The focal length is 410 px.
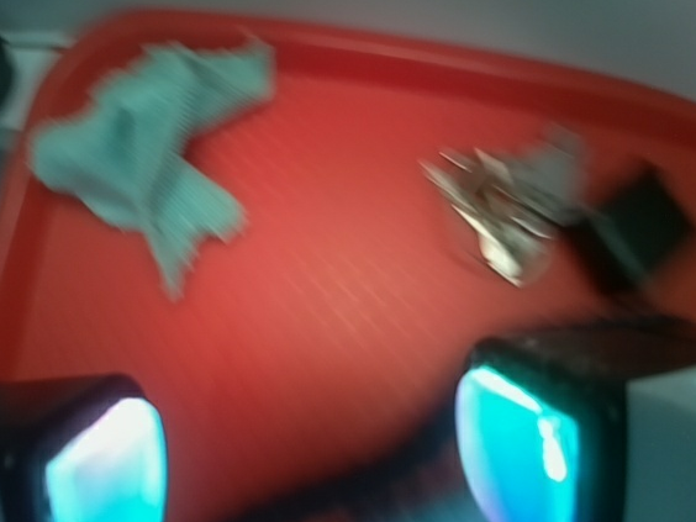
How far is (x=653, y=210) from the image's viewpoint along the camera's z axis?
6.54 inches

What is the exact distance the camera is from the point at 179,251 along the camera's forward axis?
0.163 m

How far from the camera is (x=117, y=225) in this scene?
16.4 centimetres

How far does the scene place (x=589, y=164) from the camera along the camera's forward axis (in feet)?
0.601

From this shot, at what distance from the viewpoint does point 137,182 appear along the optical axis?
0.522 ft

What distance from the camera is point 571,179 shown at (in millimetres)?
181

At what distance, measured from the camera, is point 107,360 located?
0.507 ft

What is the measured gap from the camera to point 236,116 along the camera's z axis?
17.8cm
